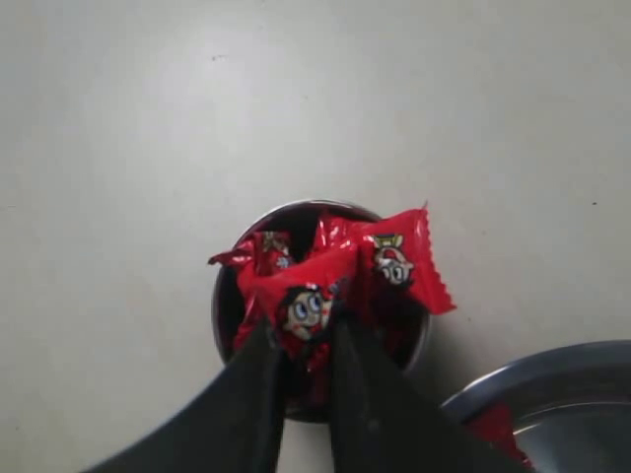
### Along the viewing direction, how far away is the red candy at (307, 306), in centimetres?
Roughly 10.2 centimetres.

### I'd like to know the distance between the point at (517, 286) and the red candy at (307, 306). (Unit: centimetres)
Roughly 14.2 centimetres.

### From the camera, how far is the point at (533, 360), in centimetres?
Roughly 17.5 centimetres.

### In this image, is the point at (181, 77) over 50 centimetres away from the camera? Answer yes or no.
No.

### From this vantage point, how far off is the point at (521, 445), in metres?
Roughly 0.194 metres.

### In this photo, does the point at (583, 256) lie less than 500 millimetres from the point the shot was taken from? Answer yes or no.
Yes.

